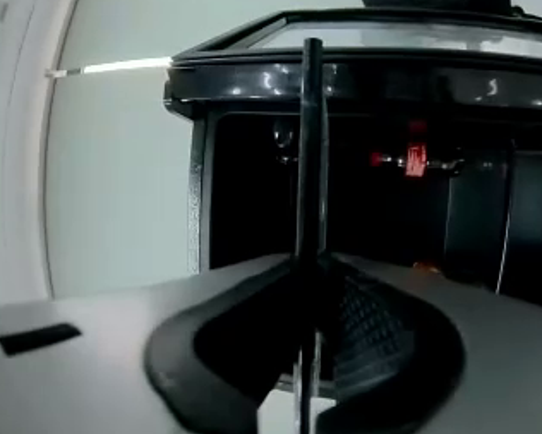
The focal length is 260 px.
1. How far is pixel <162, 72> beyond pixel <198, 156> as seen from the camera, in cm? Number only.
68.1
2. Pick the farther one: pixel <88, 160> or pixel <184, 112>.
pixel <88, 160>
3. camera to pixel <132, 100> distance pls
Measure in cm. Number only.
105.4
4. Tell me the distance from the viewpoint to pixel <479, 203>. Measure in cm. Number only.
40.5
